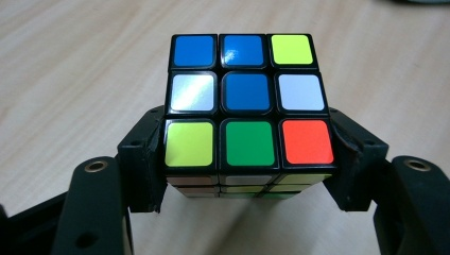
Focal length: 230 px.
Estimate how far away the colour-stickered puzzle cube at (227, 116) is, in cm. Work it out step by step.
True size ≈ 6.0 cm
Edge pixels: (165, 116), (328, 116)
Size in pixels = 328 - 165 = 163 px
Depth = focal length * true size / size in pixels = 230 * 6.0 / 163 = 8.5 cm
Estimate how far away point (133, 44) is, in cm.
19.2
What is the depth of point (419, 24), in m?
0.21
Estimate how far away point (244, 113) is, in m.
0.09
